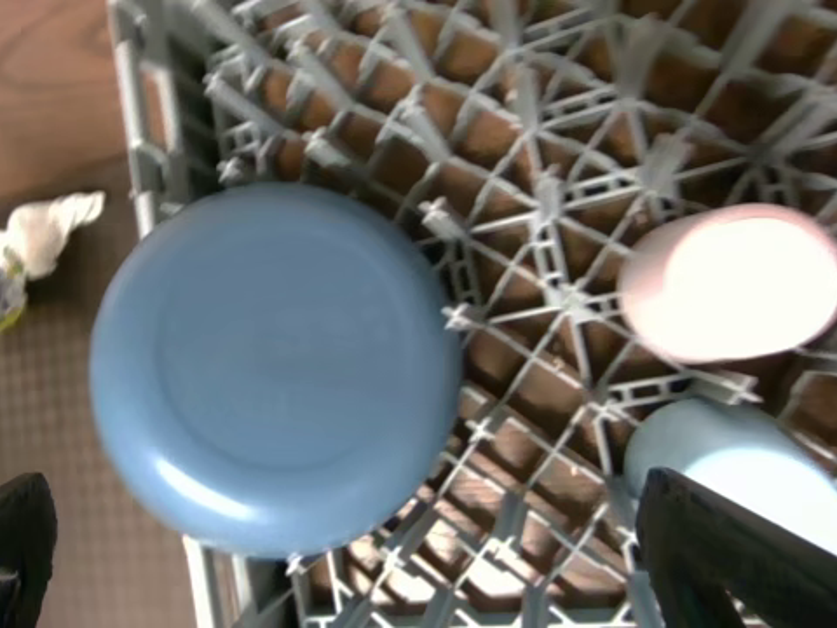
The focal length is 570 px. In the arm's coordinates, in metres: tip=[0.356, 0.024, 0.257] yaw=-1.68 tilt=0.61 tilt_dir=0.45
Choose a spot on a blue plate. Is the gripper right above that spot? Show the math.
Blue plate: pixel (276, 368)
Spot straight below the gripper: (499, 405)
Error right in the picture ≈ -0.093 m
Error up in the picture ≈ 0.021 m
Picture right, in the arm's axes = (cos(yaw), sin(yaw)) = (cos(-1.68), sin(-1.68)) = (-0.109, -0.994)
Picture up, in the arm's axes = (-sin(yaw), cos(yaw)) = (0.994, -0.109)
Move = error right × picture right + error up × picture up = -0.093 × (-0.109, -0.994) + 0.021 × (0.994, -0.109) = (0.031, 0.090) m
New position = tip + move = (0.356, 0.024) + (0.031, 0.090) = (0.387, 0.114) m
Length of the move = √(0.031² + 0.090²) = 0.095 m
Lined up (within 0.02 m)? 0.095 ≥ 0.02, so no
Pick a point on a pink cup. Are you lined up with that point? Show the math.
Pink cup: pixel (733, 276)
Spot straight below the gripper: (499, 405)
Error right in the picture ≈ 0.095 m
Error up in the picture ≈ 0.058 m
Picture right, in the arm's axes = (cos(yaw), sin(yaw)) = (cos(-1.68), sin(-1.68)) = (-0.109, -0.994)
Picture up, in the arm's axes = (-sin(yaw), cos(yaw)) = (0.994, -0.109)
Move = error right × picture right + error up × picture up = 0.095 × (-0.109, -0.994) + 0.058 × (0.994, -0.109) = (0.047, -0.101) m
New position = tip + move = (0.356, 0.024) + (0.047, -0.101) = (0.403, -0.077) m
Length of the move = √(0.047² + (-0.101)²) = 0.111 m
Lined up (within 0.02 m)? 0.111 ≥ 0.02, so no
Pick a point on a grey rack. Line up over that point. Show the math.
Grey rack: pixel (536, 124)
Spot straight below the gripper: (499, 405)
Error right in the picture ≈ 0.022 m
Error up in the picture ≈ 0.158 m
Picture right, in the arm's axes = (cos(yaw), sin(yaw)) = (cos(-1.68), sin(-1.68)) = (-0.109, -0.994)
Picture up, in the arm's axes = (-sin(yaw), cos(yaw)) = (0.994, -0.109)
Move = error right × picture right + error up × picture up = 0.022 × (-0.109, -0.994) + 0.158 × (0.994, -0.109) = (0.155, -0.039) m
New position = tip + move = (0.356, 0.024) + (0.155, -0.039) = (0.511, -0.015) m
Length of the move = √(0.155² + (-0.039)²) = 0.160 m
Already lined up (within 0.02 m)? 0.160 ≥ 0.02, so no
